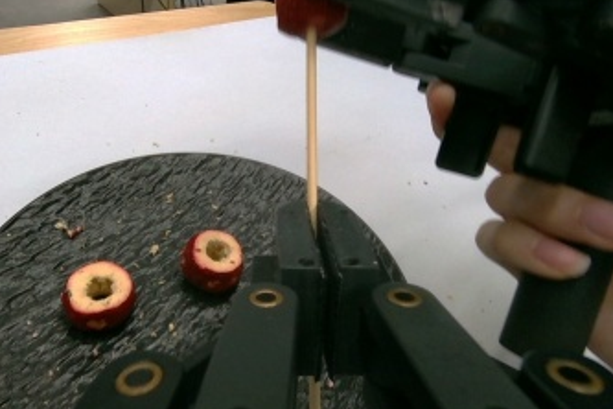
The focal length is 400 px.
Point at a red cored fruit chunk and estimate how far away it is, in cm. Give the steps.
Pixel: (98, 293)
Endpoints: (98, 262), (98, 330)
Apparent size = 330 - 262 = 68 px
Actual size ~ 3.0 cm
Depth = focal length * actual size / apparent size = 400 * 3.0 / 68 = 17.6 cm
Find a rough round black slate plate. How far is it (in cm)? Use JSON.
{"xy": [17, 363], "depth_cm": 15.5}
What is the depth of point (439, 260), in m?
0.26
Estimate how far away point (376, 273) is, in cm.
7.6
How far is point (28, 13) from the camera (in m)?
1.69
